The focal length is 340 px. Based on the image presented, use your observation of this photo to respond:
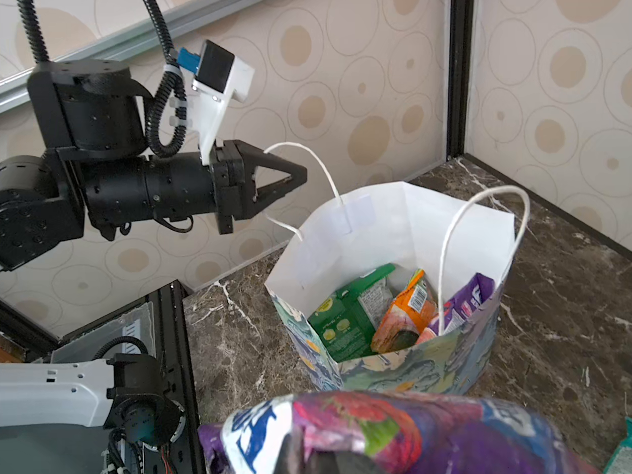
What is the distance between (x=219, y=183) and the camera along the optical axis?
29.5cm

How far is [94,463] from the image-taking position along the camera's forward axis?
19.88 inches

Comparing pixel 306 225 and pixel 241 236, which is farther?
pixel 241 236

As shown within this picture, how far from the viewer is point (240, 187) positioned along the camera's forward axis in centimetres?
30.8

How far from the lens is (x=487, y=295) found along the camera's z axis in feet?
0.948

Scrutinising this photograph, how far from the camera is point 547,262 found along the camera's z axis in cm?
56.4

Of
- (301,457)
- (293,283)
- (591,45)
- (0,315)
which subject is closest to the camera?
(301,457)

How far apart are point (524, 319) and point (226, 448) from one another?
53.7 centimetres

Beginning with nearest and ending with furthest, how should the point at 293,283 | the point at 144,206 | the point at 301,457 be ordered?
the point at 301,457 < the point at 144,206 < the point at 293,283

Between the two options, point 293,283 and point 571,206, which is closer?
point 293,283

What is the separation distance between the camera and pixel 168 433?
47.9 centimetres

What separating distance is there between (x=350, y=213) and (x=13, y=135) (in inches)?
20.68

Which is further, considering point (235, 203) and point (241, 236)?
point (241, 236)

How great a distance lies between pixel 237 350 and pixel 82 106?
1.452ft

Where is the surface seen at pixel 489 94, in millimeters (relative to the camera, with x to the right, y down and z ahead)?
(352, -270, 715)

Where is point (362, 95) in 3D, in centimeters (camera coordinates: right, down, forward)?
(9.4, -26.7, 70.4)

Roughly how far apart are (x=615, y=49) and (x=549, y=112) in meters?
0.130

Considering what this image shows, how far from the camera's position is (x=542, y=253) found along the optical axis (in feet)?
1.897

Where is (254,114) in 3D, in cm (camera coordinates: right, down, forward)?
(-11.6, -21.1, 63.6)

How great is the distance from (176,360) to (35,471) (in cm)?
26.3

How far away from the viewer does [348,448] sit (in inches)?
3.16

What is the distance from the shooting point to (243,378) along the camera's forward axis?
548 millimetres

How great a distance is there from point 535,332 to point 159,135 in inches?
21.11
